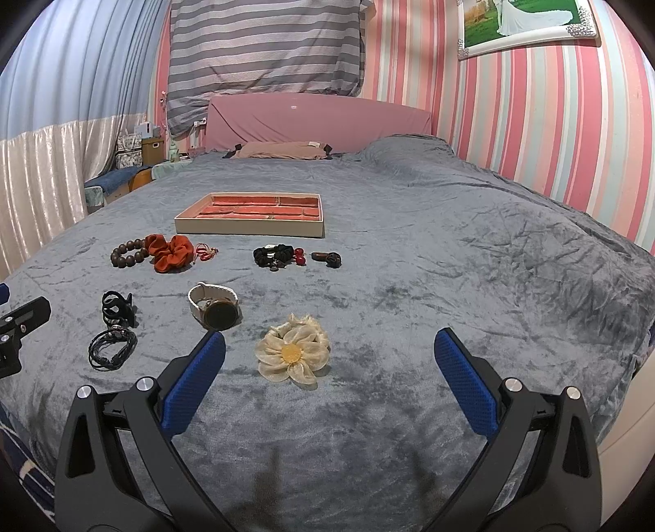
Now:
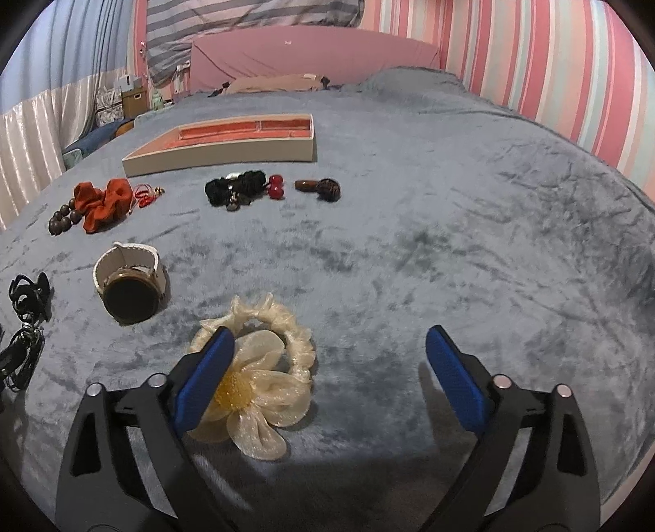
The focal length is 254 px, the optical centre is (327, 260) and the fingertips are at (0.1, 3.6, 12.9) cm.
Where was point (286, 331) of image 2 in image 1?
[315, 330]
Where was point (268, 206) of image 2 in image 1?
[296, 270]
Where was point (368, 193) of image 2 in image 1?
[359, 262]
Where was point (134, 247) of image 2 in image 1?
[214, 287]
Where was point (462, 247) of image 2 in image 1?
[418, 295]
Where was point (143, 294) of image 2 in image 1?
[230, 313]
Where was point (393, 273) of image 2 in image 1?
[371, 309]
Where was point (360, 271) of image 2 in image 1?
[352, 307]
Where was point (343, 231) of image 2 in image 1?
[342, 286]
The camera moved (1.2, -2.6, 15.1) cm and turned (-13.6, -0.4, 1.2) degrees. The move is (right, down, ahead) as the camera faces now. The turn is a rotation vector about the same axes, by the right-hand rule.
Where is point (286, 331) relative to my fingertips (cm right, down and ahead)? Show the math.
Same point in image 1: (315, 330)
Lens distortion: small
With the camera's turn undone = (315, 330) rotated by (13.6, 0.4, -1.2) degrees = (318, 268)
Disparity in y = 268 - 331 = -63 px
Pixels from centre = 268 - 260 = 8 px
Depth = (focal length × move down - pixels from centre × move ahead) / disparity = (254 × (-2.6) - 8 × 15.1) / (-63) = (-660.4 - 120.8) / (-63) = -781.2 / (-63) = 12.4 cm
Right of the camera ≈ -2.1 cm
Down from the camera ≈ 3.6 cm
From the fingertips = (right, down, depth) - fingertips = (-2.1, 3.6, 12.4) - (0.1, 3.6, 12.9) = (-2.2, 0.0, -0.5) cm
If I closed now, would that point be between the fingertips? maybe
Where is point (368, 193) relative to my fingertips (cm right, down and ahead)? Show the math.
Same point in image 1: (359, 262)
Lens distortion: small
With the camera's turn undone = (359, 262) rotated by (13.6, 0.4, -1.2) degrees = (361, 200)
Disparity in x = 361 - 368 = -7 px, too small to triangulate
Depth ≈ 28.0 cm
Right of the camera ≈ 4.7 cm
Down from the camera ≈ -7.6 cm
From the fingertips = (right, down, depth) - fingertips = (4.7, -7.6, 28.0) - (0.1, 3.6, 12.9) = (4.6, -11.2, 15.1) cm
If I closed now, would that point be between the fingertips? no
